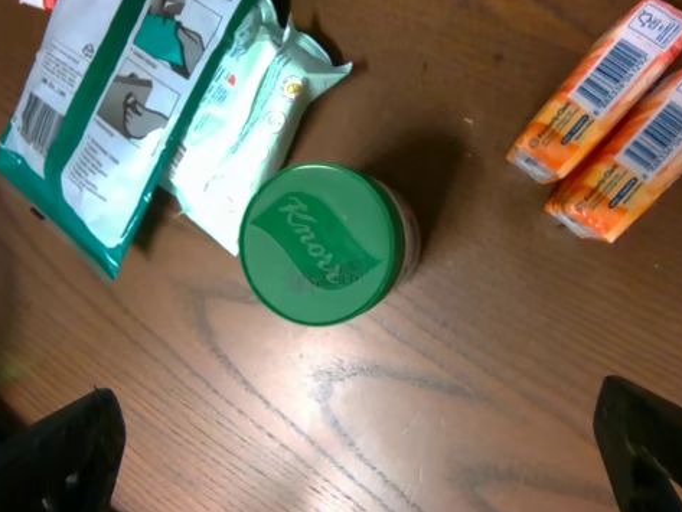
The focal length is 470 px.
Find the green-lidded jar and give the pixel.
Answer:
[320,244]

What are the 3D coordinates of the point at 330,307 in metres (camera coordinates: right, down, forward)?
(-0.004, 0.020, 0.184)

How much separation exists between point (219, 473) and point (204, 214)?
0.165 meters

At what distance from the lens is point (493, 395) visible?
249 millimetres

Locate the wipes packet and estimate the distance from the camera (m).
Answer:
(240,120), 0.254 m

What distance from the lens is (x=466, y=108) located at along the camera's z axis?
0.246m

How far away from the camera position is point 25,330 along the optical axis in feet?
1.117

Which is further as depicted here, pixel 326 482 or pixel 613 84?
pixel 326 482

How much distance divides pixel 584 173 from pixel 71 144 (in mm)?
289

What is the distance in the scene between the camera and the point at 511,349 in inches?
9.65

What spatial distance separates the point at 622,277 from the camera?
0.229 meters

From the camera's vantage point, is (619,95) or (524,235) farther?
(524,235)

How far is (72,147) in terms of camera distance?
291 millimetres

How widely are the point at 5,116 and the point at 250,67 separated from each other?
212 mm

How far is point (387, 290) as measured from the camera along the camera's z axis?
187mm

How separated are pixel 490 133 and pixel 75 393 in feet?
1.053

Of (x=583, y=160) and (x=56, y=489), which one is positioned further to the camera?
(x=583, y=160)

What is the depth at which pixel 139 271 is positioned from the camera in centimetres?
31.0

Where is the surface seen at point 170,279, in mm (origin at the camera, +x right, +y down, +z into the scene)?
(-109, 15, 303)
